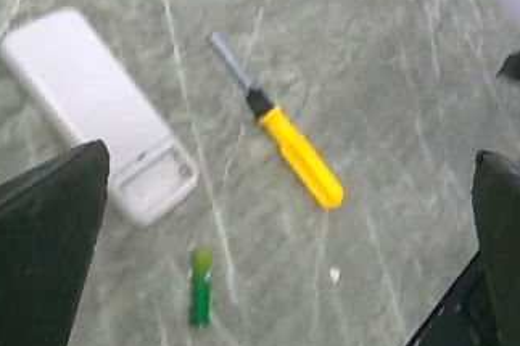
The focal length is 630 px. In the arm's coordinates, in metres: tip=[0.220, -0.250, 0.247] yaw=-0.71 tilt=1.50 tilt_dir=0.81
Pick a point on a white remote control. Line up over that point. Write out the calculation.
White remote control: at (55, 55)
Spot straight below the gripper: (22, 336)
Offset right in the image ~ -0.027 m (as if seen from straight overhead; perspective puts the point's pixel right of the landing spot)
Offset up in the image ~ 0.145 m
Image right, in the arm's axes = (cos(yaw), sin(yaw)) = (cos(-0.71), sin(-0.71)) = (0.758, -0.652)
Image up, in the arm's axes = (-sin(yaw), cos(yaw)) = (0.652, 0.758)
Move = offset right * image right + offset up * image up = -0.027 * (0.758, -0.652) + 0.145 * (0.652, 0.758) = (0.074, 0.128) m
Target = tip + move = (0.220, -0.250) + (0.074, 0.128) = (0.294, -0.122) m
Distance to move = sqrt(0.074**2 + 0.128**2) = 0.148 m
Lined up before the move (within 0.02 m)? 0.148 >= 0.02, so no
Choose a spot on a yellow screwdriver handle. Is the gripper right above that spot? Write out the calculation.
Yellow screwdriver handle: at (300, 155)
Spot straight below the gripper: (22, 336)
Offset right in the image ~ 0.147 m
Offset up in the image ~ 0.139 m
Image right, in the arm's axes = (cos(yaw), sin(yaw)) = (cos(-0.71), sin(-0.71)) = (0.758, -0.652)
Image up, in the arm's axes = (-sin(yaw), cos(yaw)) = (0.652, 0.758)
Move = offset right * image right + offset up * image up = 0.147 * (0.758, -0.652) + 0.139 * (0.652, 0.758) = (0.202, 0.010) m
Target = tip + move = (0.220, -0.250) + (0.202, 0.010) = (0.422, -0.240) m
Distance to move = sqrt(0.202**2 + 0.010**2) = 0.202 m
Lined up (within 0.02 m)? 0.202 >= 0.02, so no
